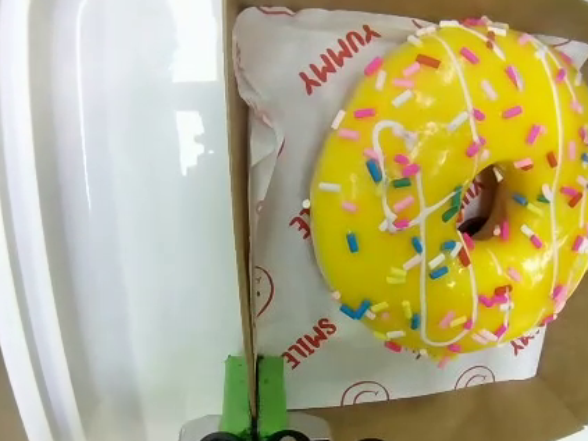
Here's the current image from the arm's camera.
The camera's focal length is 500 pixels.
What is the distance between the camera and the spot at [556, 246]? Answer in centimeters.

~12.2 centimeters

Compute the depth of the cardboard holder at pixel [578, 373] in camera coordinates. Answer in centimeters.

~15.8 centimeters

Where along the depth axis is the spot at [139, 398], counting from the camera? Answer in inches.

~5.9 inches

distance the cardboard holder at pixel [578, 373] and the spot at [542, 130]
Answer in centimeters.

~10.2 centimeters

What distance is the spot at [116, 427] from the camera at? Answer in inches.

~5.7 inches

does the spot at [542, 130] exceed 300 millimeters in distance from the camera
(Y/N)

N

